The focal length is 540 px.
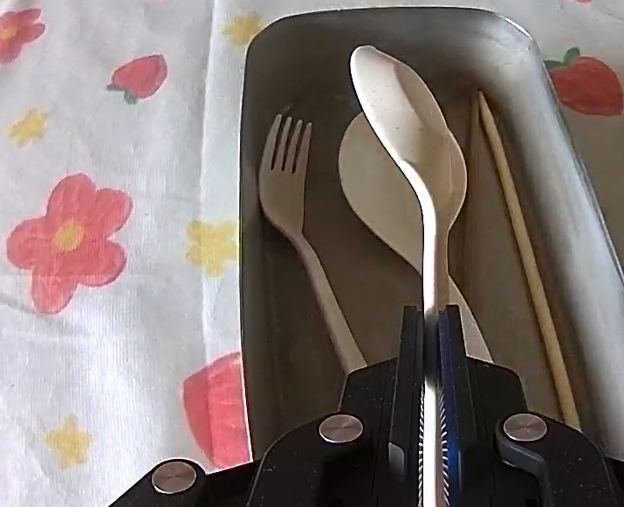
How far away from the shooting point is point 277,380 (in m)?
0.199

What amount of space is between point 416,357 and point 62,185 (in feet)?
0.706

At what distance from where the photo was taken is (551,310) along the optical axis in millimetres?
201

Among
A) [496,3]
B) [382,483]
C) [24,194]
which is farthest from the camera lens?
[496,3]

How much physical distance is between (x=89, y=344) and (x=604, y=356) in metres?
0.203

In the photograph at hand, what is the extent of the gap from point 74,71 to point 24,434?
201 mm

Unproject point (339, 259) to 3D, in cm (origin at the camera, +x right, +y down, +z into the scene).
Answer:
(1.1, 0.3, 22.2)

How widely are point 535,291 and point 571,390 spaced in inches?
1.71

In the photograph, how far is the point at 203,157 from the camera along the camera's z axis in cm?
25.1

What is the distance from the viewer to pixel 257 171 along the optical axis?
0.213 metres

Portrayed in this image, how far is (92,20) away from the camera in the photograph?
30.7 centimetres

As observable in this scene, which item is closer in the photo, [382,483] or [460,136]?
[382,483]

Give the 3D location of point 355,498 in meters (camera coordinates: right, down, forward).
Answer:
(0.005, 0.036, 0.074)

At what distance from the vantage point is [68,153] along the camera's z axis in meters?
0.259

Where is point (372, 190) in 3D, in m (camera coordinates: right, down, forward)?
(0.022, -0.023, 0.197)

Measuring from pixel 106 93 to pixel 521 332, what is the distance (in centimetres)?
24.4

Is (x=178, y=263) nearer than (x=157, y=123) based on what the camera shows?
Yes

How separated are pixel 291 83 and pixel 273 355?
119mm

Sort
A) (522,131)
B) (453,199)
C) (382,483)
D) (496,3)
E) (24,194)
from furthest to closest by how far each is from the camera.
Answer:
(496,3) → (24,194) → (522,131) → (453,199) → (382,483)

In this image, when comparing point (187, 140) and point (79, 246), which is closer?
point (79, 246)

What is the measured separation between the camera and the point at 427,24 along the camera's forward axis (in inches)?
8.57

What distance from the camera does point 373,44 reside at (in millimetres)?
226

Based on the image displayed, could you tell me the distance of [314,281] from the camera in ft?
0.678
